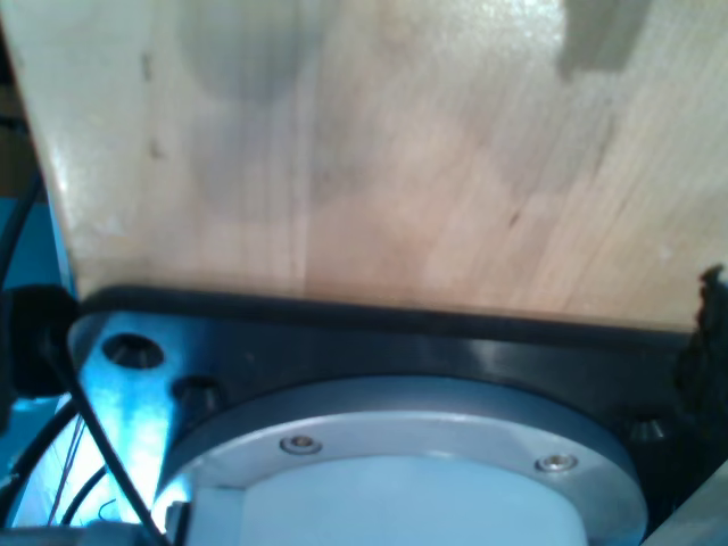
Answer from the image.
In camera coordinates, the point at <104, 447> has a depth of 14.3 cm.
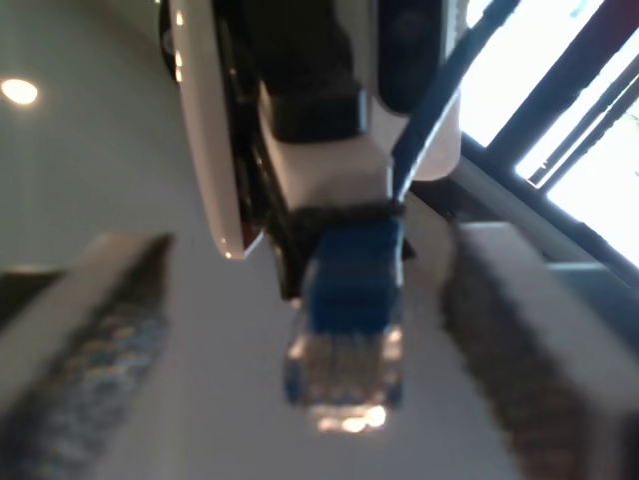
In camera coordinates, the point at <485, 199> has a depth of 229.0 cm.
